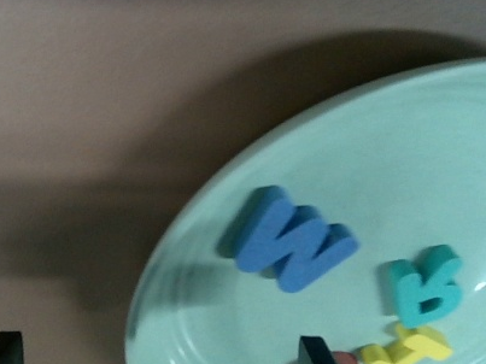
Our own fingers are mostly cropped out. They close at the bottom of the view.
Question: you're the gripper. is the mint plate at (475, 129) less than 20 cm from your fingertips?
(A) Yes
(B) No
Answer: A

